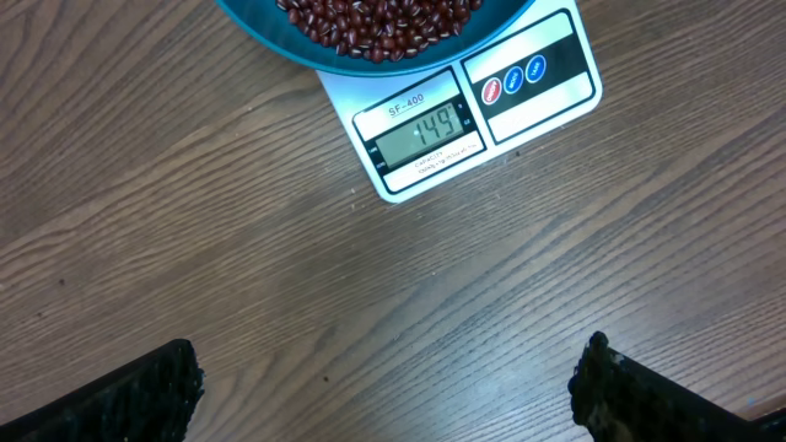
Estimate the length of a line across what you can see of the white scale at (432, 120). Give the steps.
Real size ≈ 15.4 cm
Edges: (351, 139), (593, 60)
Size in the image = sqrt((593 - 351)^2 + (139 - 60)^2) = 255 px
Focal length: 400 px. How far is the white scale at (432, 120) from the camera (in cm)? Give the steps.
Depth = focal length * real size / size in the image = 400 * 15.4 / 255 = 24.2 cm
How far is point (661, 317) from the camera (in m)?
0.284
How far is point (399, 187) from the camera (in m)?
0.258
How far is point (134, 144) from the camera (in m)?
0.274
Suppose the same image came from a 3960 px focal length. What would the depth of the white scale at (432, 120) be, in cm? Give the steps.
Depth = focal length * real size / size in the image = 3960 * 15.4 / 255 = 239.2 cm
